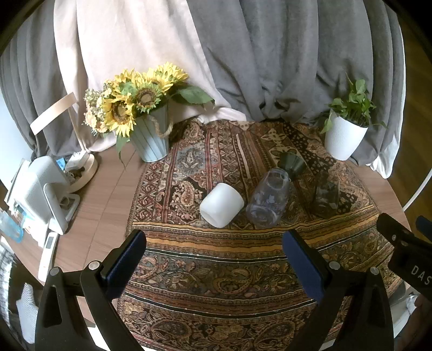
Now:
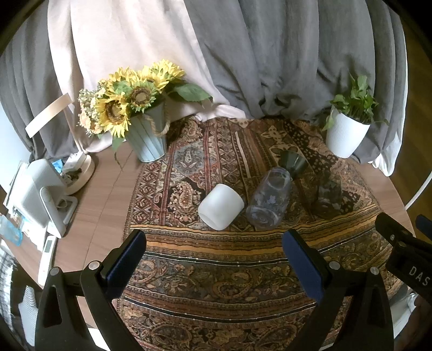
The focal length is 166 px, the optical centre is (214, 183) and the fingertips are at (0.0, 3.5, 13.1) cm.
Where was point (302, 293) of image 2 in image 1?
[301, 290]
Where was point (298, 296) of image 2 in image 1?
[296, 292]
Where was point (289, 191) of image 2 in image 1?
[288, 191]
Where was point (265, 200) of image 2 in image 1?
[264, 199]
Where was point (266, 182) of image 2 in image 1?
[266, 182]
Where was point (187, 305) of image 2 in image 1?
[188, 300]
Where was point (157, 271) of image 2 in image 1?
[158, 267]
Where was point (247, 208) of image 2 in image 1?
[247, 207]
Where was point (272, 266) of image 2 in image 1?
[271, 263]
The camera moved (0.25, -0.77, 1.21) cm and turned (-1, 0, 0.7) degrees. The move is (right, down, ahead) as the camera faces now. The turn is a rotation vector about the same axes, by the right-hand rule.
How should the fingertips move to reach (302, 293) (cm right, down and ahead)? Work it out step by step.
Same point in image 1: (301, 290)
Lens distortion: too large to triangulate
Depth ≈ 21.1 cm
Right of the camera ≈ 15.4 cm
Down from the camera ≈ 19.2 cm
From the fingertips = (right, down, depth) - fingertips = (15.4, 19.2, 21.1) - (0.0, 3.5, 13.1) = (15.4, 15.7, 8.0) cm
Between the fingers? no
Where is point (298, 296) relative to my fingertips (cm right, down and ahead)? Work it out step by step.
Same point in image 1: (296, 292)
Lens distortion: too large to triangulate
Depth ≈ 21.0 cm
Right of the camera ≈ 14.5 cm
Down from the camera ≈ 19.4 cm
From the fingertips = (right, down, depth) - fingertips = (14.5, 19.4, 21.0) - (0.0, 3.5, 13.1) = (14.5, 15.9, 7.9) cm
Between the fingers? no
